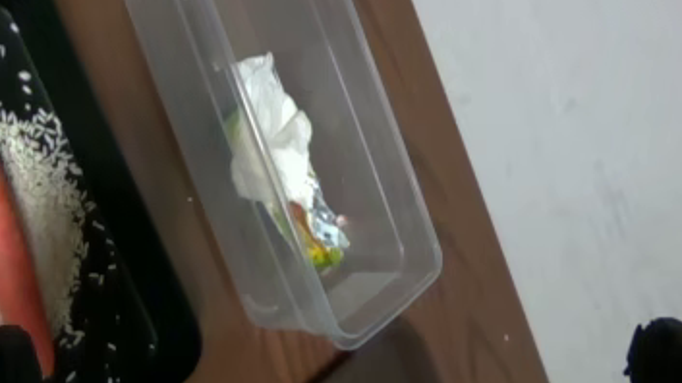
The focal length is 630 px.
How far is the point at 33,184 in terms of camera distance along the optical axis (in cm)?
38.0

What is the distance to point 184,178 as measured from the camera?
0.458 meters

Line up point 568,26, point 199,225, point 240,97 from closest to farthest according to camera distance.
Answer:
1. point 240,97
2. point 199,225
3. point 568,26

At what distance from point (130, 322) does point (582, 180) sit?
46.6 cm

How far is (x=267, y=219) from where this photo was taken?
0.409 meters

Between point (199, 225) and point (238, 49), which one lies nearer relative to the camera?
point (199, 225)

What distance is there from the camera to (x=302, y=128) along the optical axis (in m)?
0.502

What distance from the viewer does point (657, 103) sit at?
0.578 m

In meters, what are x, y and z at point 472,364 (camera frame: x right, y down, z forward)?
(0.135, 0.177, 0.668)

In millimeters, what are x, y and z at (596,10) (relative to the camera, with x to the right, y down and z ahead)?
(241, -171, 578)

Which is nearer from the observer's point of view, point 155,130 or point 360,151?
point 155,130

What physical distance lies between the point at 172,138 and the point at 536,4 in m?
0.383

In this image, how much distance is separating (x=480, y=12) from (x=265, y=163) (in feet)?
1.214

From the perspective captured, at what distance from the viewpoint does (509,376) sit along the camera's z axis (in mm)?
709

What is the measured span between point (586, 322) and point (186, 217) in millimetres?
485

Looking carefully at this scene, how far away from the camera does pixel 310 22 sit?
1.605 feet

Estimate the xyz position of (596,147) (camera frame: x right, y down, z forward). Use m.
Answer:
(0.257, -0.045, 0.631)

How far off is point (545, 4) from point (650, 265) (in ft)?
0.933

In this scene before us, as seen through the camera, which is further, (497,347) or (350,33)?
(497,347)

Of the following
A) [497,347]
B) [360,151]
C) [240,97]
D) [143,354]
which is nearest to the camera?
[240,97]

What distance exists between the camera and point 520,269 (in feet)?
2.458

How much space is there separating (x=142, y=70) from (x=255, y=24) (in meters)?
0.116

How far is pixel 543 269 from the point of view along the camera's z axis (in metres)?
0.728
